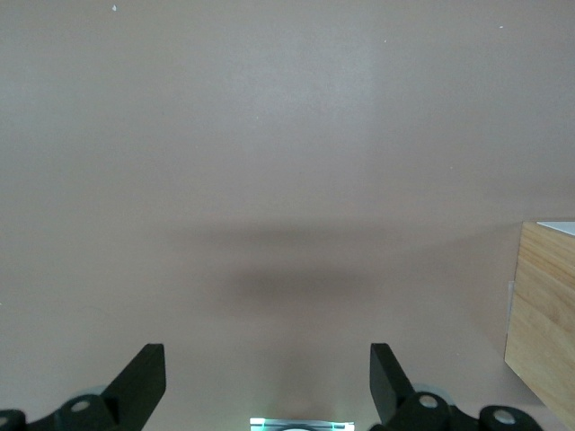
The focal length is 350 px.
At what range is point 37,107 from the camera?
545 mm

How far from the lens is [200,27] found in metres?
0.51

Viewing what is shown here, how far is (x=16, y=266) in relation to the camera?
608mm

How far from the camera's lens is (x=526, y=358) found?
561 mm

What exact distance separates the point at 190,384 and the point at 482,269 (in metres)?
0.56

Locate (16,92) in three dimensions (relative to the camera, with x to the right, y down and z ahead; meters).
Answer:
(-0.429, -0.198, 0.541)

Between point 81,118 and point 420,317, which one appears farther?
point 420,317

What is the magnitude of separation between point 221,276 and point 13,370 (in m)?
0.45

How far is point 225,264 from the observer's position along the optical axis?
594mm

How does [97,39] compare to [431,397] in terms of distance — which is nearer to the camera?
[431,397]

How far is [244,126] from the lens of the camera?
1.777 feet

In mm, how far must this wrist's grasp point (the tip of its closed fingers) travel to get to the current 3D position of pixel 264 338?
484

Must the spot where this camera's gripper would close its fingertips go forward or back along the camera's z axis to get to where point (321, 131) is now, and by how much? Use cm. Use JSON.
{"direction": "forward", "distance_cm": 37.5}

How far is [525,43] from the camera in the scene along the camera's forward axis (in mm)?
501

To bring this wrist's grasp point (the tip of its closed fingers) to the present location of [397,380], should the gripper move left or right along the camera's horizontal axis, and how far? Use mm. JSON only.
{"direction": "right", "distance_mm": 46}

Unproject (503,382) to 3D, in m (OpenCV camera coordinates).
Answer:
(0.388, 0.298, 0.628)

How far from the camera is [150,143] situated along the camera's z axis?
55.2cm

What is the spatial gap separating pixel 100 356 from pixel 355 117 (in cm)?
62.2

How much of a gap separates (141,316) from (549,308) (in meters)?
0.66

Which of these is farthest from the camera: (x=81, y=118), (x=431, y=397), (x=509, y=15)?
(x=81, y=118)

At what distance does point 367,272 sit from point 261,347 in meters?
0.23

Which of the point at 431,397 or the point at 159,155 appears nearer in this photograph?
the point at 431,397

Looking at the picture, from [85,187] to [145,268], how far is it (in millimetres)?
165

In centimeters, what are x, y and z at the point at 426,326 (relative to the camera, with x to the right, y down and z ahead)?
(23.8, 18.8, 60.8)

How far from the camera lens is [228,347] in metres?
0.63

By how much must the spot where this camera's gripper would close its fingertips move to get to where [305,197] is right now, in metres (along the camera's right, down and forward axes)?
(0.034, -0.097, 0.400)

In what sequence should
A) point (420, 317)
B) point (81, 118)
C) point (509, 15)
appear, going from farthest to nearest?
point (420, 317) > point (81, 118) > point (509, 15)
